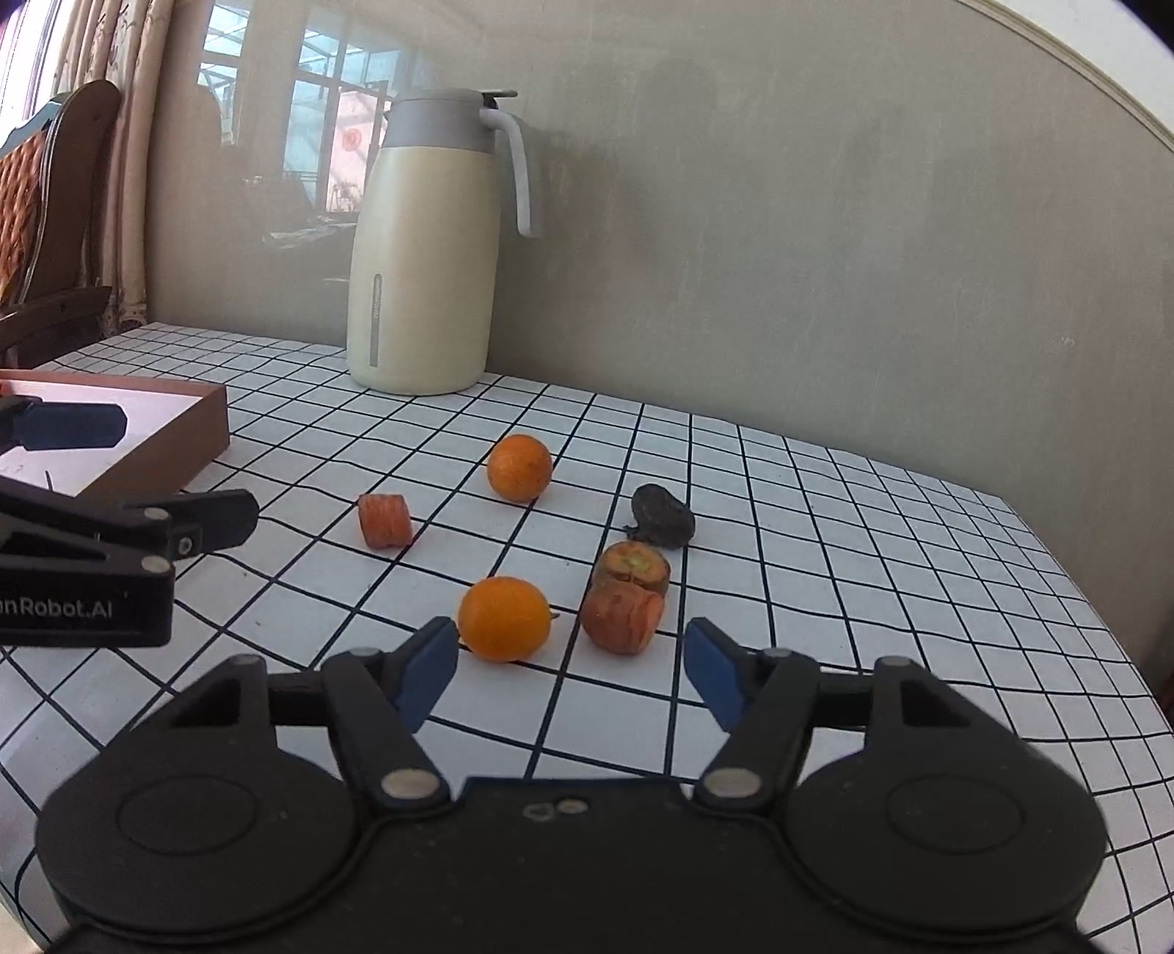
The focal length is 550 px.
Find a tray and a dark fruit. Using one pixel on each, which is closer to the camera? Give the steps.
Tray: pixel (147, 439), depth ≈ 23.3 cm
Dark fruit: pixel (662, 515), depth ≈ 29.8 cm
Compare the depths: 23.3 < 29.8
Closer to the camera: tray
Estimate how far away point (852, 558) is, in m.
0.33
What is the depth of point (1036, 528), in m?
0.50
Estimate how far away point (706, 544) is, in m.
0.32
